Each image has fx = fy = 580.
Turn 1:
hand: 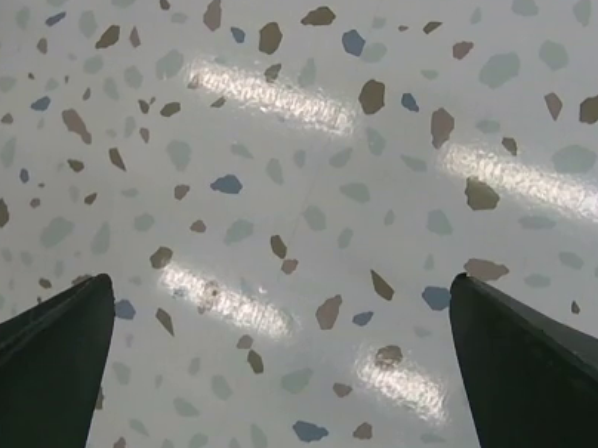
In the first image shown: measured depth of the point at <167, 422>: 34.5cm
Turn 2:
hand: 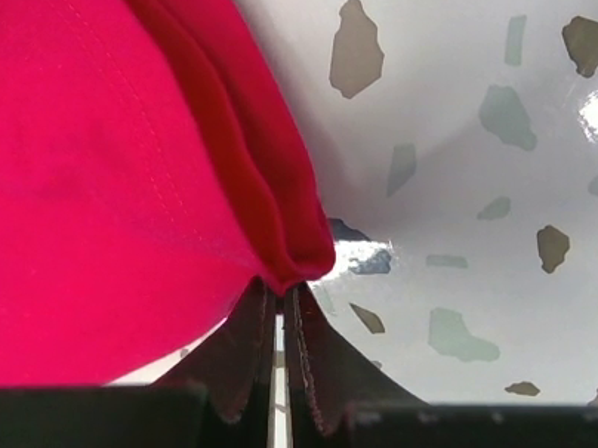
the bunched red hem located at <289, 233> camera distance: 15.4cm
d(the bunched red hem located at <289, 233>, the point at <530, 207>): 6.0cm
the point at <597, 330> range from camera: 15.1cm
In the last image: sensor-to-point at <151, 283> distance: 18.3cm
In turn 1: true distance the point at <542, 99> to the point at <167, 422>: 27.4cm
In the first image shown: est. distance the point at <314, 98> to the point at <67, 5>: 18.6cm
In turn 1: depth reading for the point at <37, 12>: 38.6cm
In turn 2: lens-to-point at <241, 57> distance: 14.2cm
